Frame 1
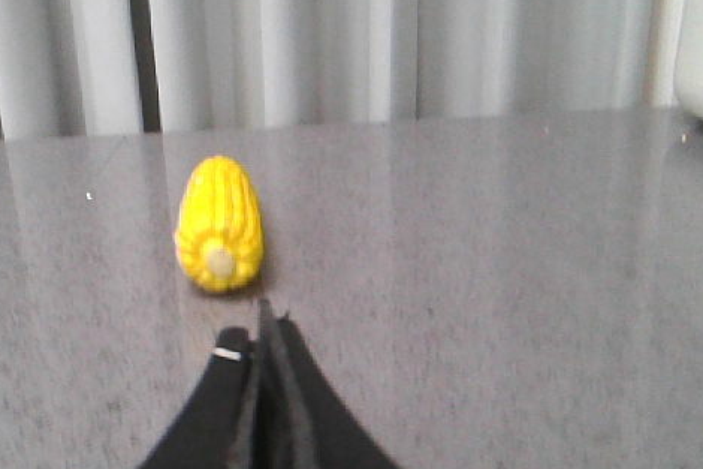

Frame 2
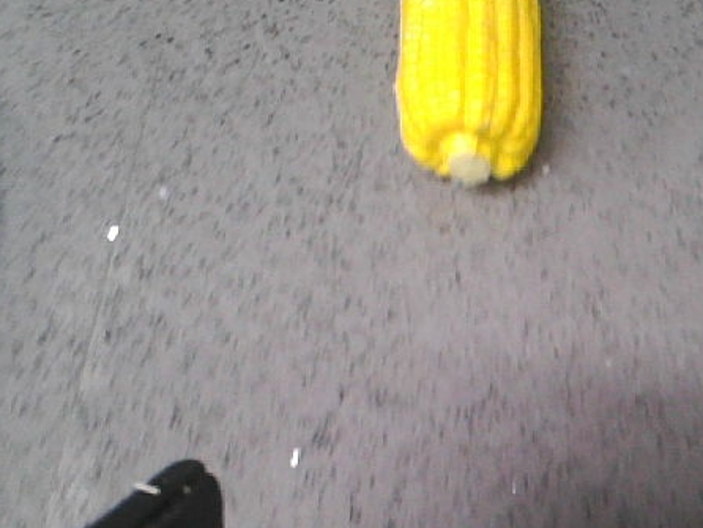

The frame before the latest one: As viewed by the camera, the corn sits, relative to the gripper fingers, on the left.
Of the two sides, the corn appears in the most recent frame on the right.
